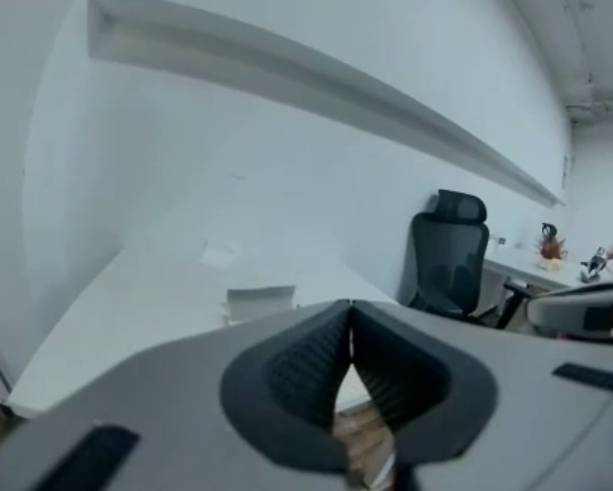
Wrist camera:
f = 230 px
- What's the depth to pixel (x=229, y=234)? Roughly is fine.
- Approx. 79 cm.
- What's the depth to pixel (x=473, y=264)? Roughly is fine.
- Approx. 107 cm.
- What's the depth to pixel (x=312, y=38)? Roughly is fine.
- Approx. 51 cm.
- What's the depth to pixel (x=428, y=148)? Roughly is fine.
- Approx. 97 cm.
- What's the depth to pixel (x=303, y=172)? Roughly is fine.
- Approx. 80 cm.
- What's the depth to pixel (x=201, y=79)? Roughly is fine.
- Approx. 58 cm.
